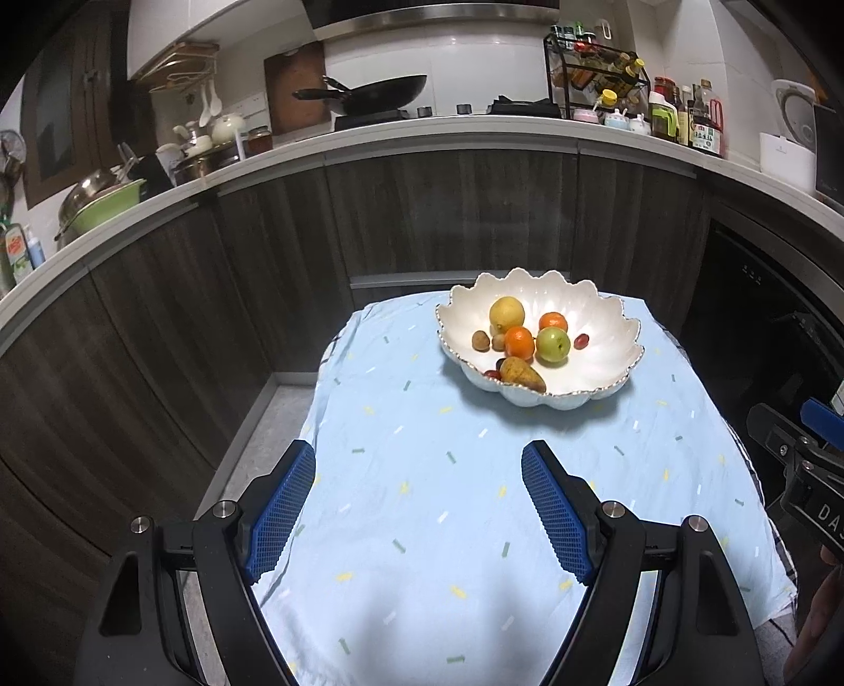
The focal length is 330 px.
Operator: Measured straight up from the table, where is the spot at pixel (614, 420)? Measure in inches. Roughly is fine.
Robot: 0 inches
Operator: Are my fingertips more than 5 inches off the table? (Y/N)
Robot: Y
